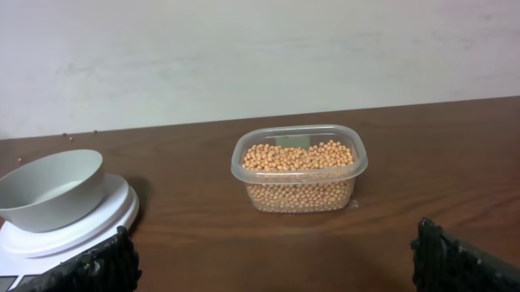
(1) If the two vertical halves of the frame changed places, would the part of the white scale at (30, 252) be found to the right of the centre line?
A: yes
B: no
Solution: A
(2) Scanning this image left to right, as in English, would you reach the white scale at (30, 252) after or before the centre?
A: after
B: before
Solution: B
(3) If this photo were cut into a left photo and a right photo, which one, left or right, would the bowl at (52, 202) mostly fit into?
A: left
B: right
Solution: A
